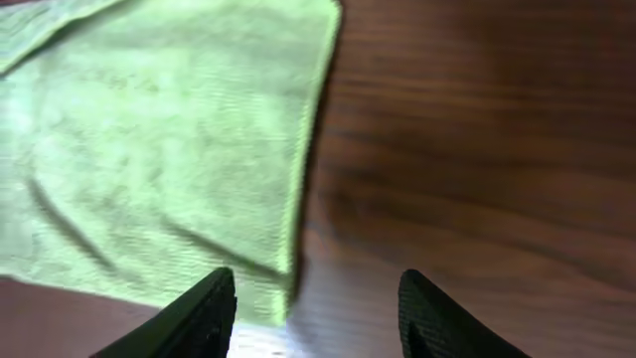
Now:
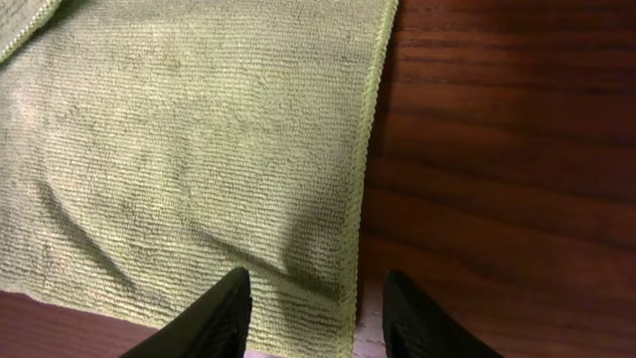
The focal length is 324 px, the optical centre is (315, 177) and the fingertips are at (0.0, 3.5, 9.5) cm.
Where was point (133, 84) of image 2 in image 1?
[118, 101]
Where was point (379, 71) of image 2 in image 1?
[314, 103]
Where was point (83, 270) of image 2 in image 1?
[68, 254]
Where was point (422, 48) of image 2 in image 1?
[351, 86]
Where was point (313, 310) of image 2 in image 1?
[258, 282]
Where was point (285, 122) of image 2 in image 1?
[241, 139]
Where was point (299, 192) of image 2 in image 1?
[250, 193]
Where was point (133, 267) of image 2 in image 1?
[112, 251]
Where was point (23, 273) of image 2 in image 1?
[12, 258]
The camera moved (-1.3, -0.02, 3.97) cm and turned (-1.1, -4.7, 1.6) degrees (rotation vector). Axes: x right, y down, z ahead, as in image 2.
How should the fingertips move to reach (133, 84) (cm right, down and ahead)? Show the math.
Same point in image 1: (118, 101)
Lens distortion: small
With the camera's turn undone = (118, 101) rotated by (1.1, 4.7, -1.6) degrees = (150, 103)
Disparity in y = 103 − 84 = 19 px
Pixels from centre = 103 − 177 = -74 px
Depth = (focal length × move down − pixels from centre × move ahead) ÷ disparity = (324 × (-0.02) − (-74) × 3.97) ÷ 19 = (-6.48 − (-293.78)) ÷ 19 = 287.3 ÷ 19 = 15.1 cm
Right of the camera = (x − centre x) × depth ÷ focal length = (133 − 315) × 15.1 ÷ 324 = -8.5 cm
Down from the camera = (y − centre y) × depth ÷ focal length = (84 − 177) × 15.1 ÷ 324 = -4.3 cm
Offset = (right, down, depth) − fingertips = (-8.5, -4.3, 15.1) − (0.0, 3.5, 9.5) = (-8.5, -7.8, 5.6) cm
Between the fingers? no
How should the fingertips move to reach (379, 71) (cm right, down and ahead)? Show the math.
Same point in image 1: (314, 103)
Lens distortion: small
With the camera's turn undone = (314, 103) rotated by (1.1, 4.7, -1.6) degrees = (339, 96)
Disparity in x = 339 − 379 = -40 px
Pixels from centre = 339 − 315 = 24 px
Depth = (focal length × move right − pixels from centre × move ahead) ÷ disparity = (324 × (-1.3) − 24 × 3.97) ÷ (-40) = (-421.2 − 95.28) ÷ (-40) = -516.48 ÷ (-40) = 12.9 cm
Right of the camera = (x − centre x) × depth ÷ focal length = (379 − 315) × 12.9 ÷ 324 = 2.5 cm
Down from the camera = (y − centre y) × depth ÷ focal length = (71 − 177) × 12.9 ÷ 324 = -4.2 cm
Offset = (right, down, depth) − fingertips = (2.5, -4.2, 12.9) − (0.0, 3.5, 9.5) = (2.5, -7.7, 3.4) cm
Between the fingers? no
